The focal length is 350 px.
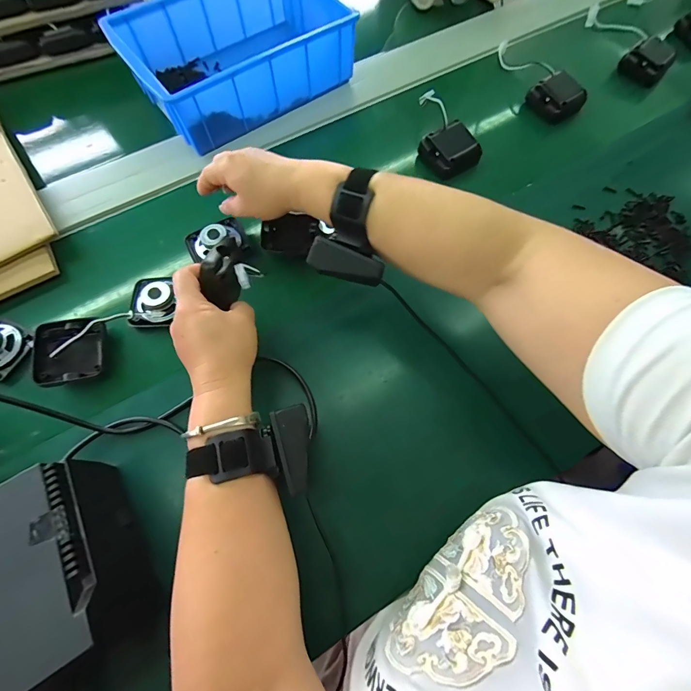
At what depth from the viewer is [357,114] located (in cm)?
60.3

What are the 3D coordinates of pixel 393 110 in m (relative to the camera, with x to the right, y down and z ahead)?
(0.081, -0.398, 0.588)

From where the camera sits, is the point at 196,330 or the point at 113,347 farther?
the point at 113,347

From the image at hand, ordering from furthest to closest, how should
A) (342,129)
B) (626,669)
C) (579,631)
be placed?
(342,129), (579,631), (626,669)

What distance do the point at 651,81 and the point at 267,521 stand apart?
0.838 meters

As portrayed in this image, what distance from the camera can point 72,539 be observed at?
0.816ft

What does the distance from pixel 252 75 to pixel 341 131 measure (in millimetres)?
213

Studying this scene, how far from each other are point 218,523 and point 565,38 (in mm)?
861

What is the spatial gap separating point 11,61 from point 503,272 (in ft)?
2.550

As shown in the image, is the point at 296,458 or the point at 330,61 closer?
the point at 296,458

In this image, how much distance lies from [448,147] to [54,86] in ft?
2.305

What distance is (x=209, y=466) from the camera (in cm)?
25.3

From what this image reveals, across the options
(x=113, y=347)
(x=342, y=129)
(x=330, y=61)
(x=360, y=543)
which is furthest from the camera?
(x=342, y=129)

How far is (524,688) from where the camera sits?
7.15 inches

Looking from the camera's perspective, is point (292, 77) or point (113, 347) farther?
point (292, 77)

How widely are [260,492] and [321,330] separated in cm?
22.1

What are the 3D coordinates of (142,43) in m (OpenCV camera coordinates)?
(-0.293, -0.436, 0.500)

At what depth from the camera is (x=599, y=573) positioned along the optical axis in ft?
0.627

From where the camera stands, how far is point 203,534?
23.4cm

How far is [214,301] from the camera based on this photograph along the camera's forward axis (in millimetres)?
312

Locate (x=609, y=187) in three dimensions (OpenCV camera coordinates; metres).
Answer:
(0.360, -0.215, 0.472)

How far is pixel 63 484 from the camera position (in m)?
0.269

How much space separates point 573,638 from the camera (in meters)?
0.182
